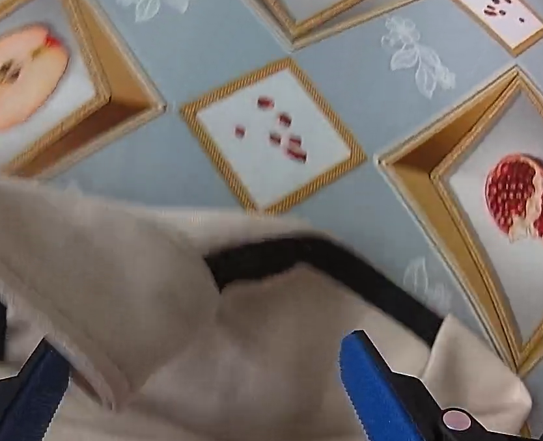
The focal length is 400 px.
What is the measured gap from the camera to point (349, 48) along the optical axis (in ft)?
0.615

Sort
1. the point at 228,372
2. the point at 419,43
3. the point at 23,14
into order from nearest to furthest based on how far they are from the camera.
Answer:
the point at 228,372 < the point at 23,14 < the point at 419,43

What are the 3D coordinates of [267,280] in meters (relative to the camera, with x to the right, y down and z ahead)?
(-0.001, 0.021, 0.141)

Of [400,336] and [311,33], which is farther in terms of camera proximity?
[311,33]

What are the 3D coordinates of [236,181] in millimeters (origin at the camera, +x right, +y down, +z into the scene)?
(-14, -16, 159)

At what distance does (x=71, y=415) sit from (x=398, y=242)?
14.6 cm

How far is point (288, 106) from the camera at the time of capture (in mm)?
172

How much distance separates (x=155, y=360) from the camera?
0.373ft

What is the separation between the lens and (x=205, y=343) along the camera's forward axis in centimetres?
13.1

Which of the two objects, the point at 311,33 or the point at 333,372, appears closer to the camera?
the point at 333,372

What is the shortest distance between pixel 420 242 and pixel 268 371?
0.085m

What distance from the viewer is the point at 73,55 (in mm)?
159

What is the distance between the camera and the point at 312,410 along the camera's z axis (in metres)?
0.132

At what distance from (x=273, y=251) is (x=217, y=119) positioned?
0.203ft

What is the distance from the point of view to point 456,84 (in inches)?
7.55

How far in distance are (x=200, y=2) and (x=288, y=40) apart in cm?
4.8

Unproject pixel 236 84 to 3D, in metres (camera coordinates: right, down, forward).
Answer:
(-0.014, -0.060, 0.170)

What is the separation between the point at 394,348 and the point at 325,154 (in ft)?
0.277

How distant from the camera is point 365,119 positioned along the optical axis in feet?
0.583

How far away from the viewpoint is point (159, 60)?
0.546 ft

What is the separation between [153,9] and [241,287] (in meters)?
0.141

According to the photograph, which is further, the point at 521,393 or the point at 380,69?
the point at 380,69

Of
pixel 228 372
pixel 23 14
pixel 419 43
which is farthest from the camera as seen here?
pixel 419 43
